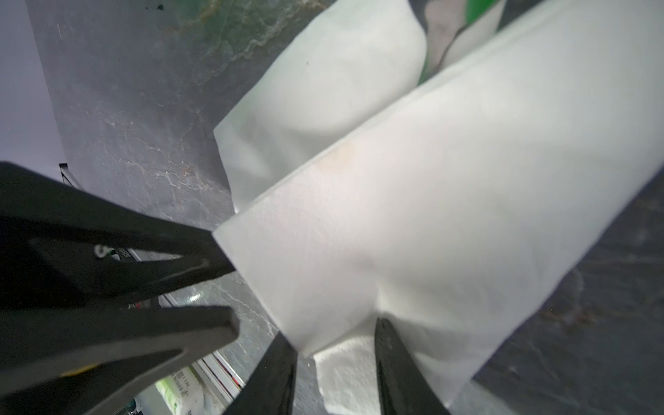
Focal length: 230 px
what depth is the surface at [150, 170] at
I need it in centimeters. 21.9 cm
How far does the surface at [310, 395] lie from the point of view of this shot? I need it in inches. 6.0 in
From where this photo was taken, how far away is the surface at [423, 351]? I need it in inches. 3.3 in
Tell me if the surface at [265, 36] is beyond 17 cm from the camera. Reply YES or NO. NO
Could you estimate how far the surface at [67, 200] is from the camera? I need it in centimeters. 7.8 cm
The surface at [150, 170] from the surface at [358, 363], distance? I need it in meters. 0.236 m
